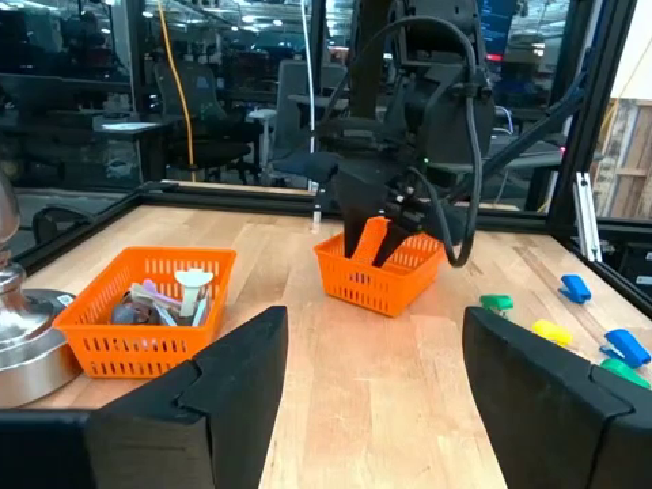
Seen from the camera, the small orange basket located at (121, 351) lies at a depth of 332mm.
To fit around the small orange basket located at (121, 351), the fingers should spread 120mm.
